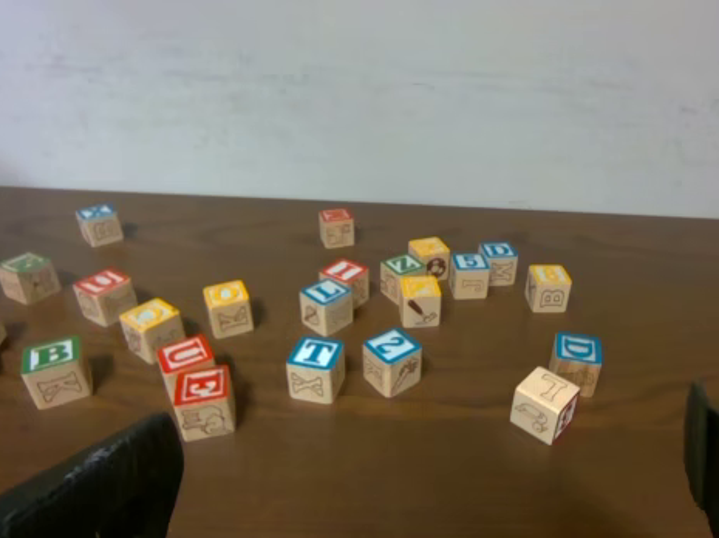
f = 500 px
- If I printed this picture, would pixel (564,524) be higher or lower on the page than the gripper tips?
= lower
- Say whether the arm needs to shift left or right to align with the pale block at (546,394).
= right
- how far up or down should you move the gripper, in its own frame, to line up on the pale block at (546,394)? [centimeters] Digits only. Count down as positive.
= 12.2
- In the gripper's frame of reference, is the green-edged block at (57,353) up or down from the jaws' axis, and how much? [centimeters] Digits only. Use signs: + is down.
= 10.4
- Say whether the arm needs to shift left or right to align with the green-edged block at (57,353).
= left
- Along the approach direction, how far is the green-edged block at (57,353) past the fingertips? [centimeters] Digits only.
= 19.3
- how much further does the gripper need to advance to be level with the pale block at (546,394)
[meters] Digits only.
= 0.177
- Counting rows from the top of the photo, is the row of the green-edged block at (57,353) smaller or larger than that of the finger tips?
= smaller
